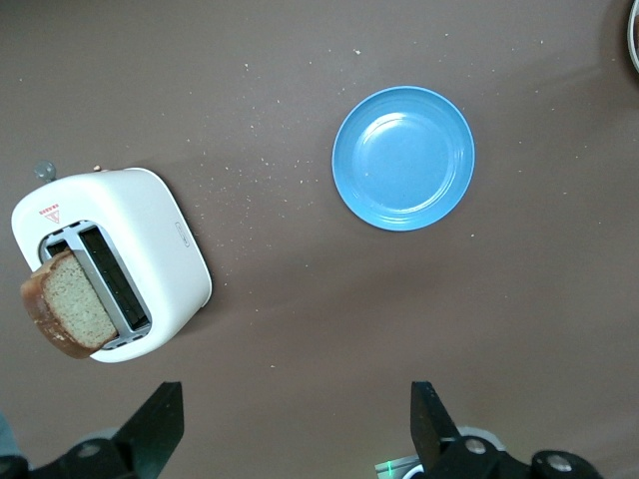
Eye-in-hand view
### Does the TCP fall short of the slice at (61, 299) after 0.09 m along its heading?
Yes.

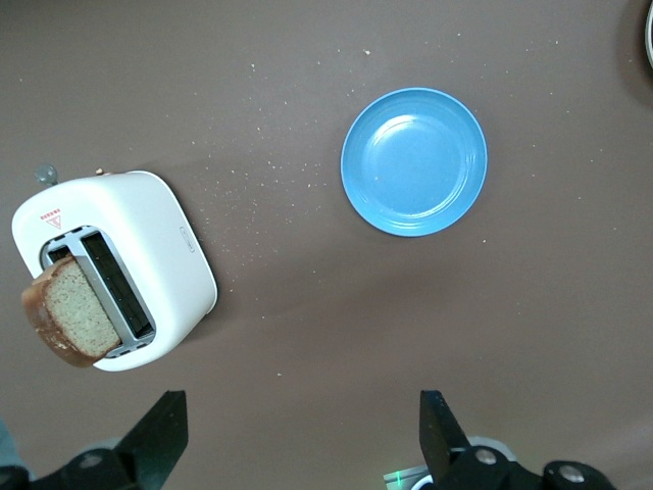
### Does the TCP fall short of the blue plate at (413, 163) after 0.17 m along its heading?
Yes.

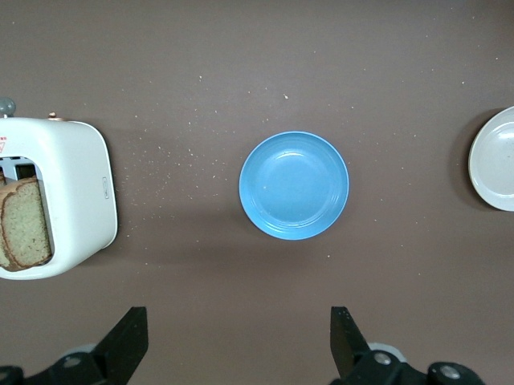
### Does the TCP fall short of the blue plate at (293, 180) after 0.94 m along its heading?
No.

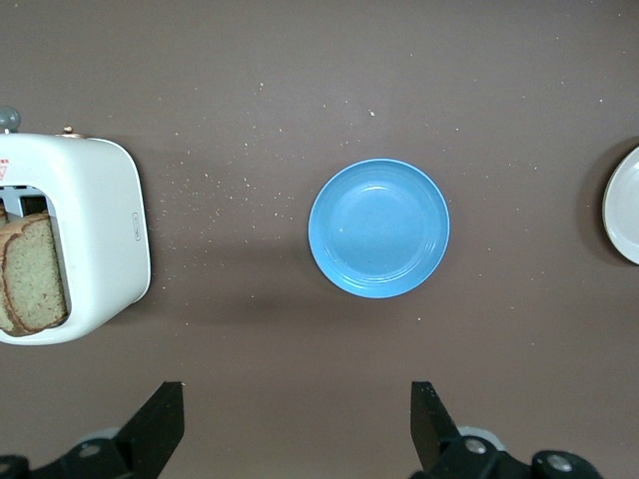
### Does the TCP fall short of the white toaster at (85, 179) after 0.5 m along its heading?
No.

